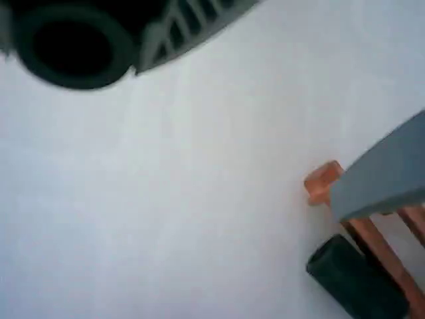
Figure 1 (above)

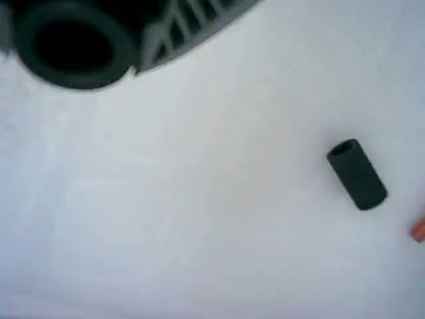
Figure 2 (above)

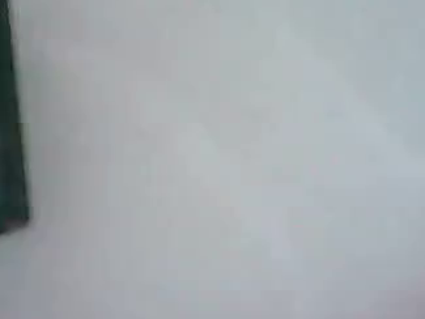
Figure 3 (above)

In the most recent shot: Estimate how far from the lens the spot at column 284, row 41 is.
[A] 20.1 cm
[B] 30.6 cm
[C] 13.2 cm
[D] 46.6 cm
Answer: [A] 20.1 cm
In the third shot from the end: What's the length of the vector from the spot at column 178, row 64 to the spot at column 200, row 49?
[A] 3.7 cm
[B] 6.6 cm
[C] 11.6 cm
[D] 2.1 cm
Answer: [D] 2.1 cm
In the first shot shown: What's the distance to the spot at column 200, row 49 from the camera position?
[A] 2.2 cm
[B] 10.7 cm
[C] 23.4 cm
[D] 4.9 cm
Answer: [C] 23.4 cm
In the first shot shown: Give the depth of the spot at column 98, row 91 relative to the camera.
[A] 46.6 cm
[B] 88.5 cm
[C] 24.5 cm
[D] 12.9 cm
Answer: [C] 24.5 cm
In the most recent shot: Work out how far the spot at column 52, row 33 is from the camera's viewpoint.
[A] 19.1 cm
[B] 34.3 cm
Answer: [A] 19.1 cm
